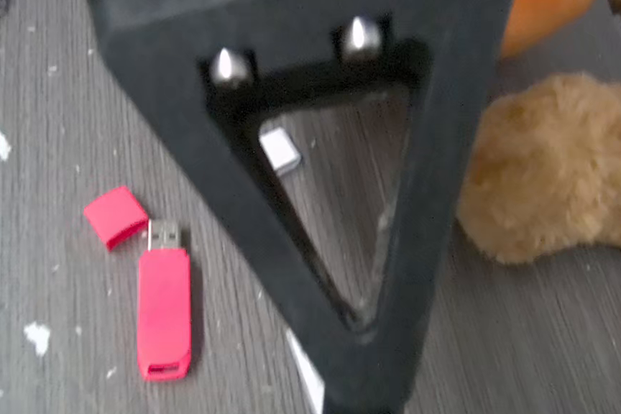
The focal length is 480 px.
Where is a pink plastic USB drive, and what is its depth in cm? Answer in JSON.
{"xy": [163, 267], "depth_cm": 17.8}
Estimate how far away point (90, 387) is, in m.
0.166
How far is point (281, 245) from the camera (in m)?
0.085
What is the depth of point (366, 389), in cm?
9.0
